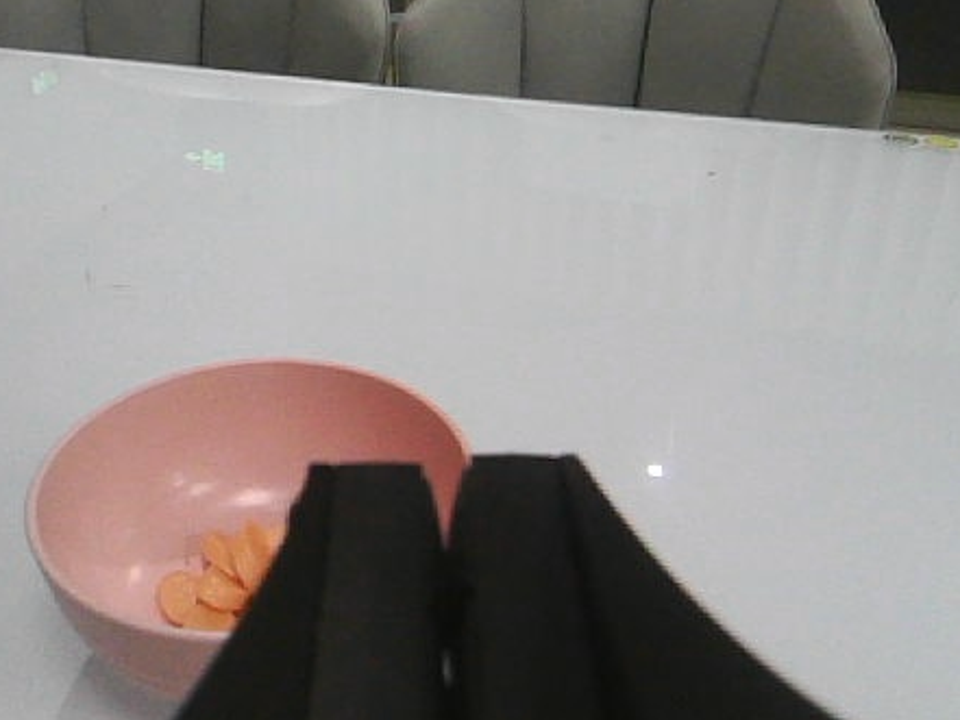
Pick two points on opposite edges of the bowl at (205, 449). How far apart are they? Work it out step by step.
Actual span: about 13.2 cm
Opposite edges: (60, 604), (400, 385)
Apparent span = sqrt((400 - 60)^2 + (604 - 385)^2) = 404 px
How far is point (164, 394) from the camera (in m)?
0.381
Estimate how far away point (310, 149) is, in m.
0.768
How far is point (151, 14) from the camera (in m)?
1.235
